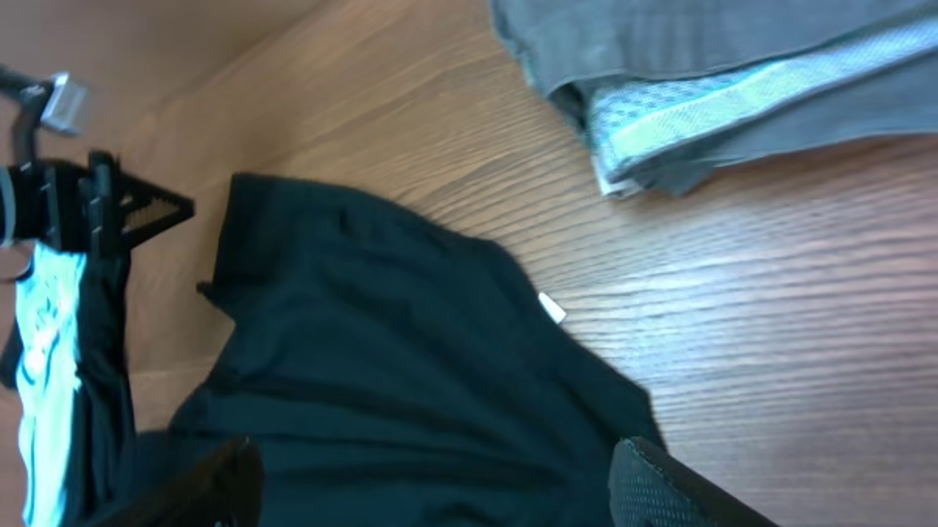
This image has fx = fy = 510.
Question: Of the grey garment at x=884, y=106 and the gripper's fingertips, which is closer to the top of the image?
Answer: the grey garment at x=884, y=106

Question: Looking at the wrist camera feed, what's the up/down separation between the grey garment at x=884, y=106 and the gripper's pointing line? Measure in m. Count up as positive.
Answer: +0.046

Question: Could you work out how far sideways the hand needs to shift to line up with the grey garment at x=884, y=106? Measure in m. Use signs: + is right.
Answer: +0.217

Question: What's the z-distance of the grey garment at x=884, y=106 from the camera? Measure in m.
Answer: 0.244

